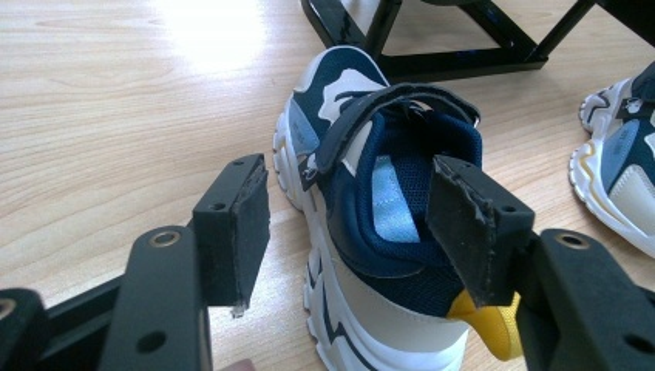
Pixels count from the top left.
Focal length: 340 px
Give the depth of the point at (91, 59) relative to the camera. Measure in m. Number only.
0.242

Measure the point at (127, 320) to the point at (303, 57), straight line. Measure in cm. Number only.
28.3

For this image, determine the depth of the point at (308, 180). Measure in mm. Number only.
168

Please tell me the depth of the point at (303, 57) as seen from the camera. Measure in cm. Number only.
30.1

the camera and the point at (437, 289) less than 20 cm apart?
yep

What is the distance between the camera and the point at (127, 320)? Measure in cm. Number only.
5.2

